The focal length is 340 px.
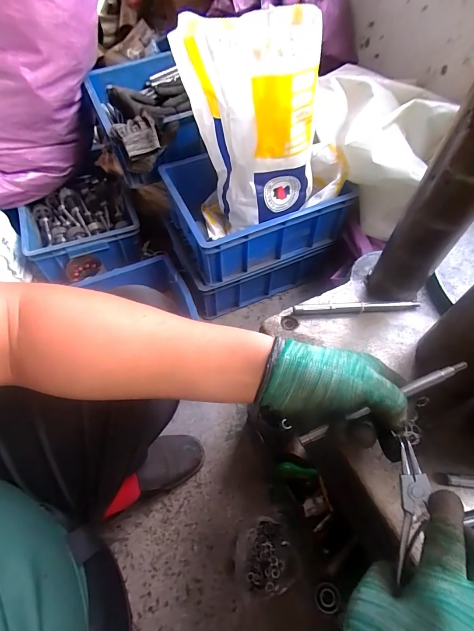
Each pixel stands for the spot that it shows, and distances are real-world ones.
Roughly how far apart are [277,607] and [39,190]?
1121mm

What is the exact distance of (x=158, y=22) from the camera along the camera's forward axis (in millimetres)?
1278

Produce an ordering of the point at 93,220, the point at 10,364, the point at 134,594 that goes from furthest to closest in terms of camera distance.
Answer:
1. the point at 93,220
2. the point at 134,594
3. the point at 10,364

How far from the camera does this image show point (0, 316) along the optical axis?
300mm

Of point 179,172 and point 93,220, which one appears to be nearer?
point 179,172

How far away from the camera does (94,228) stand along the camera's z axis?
99.4cm

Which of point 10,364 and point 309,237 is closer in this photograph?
point 10,364

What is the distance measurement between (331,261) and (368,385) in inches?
27.55

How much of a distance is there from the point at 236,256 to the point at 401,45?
28.96 inches

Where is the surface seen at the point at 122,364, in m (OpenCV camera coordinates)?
(-0.103, 0.045, 0.312)

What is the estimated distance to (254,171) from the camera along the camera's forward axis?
2.391 feet

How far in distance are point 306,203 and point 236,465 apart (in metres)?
0.622

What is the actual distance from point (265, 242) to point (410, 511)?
0.628 meters

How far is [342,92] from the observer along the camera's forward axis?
0.815 meters

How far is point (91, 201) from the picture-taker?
104.1 cm

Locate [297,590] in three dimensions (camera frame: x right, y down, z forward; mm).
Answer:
(114, 513, 615)

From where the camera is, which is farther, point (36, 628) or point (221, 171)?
point (221, 171)

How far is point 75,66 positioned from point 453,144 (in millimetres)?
833

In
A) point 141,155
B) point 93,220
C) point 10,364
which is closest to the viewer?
point 10,364

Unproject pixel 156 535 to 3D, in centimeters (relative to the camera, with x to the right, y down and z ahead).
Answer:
(-16.1, 44.9, 68.3)

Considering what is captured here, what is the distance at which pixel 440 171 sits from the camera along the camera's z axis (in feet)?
1.026

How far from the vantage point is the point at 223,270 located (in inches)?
31.46

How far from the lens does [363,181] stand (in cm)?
80.0
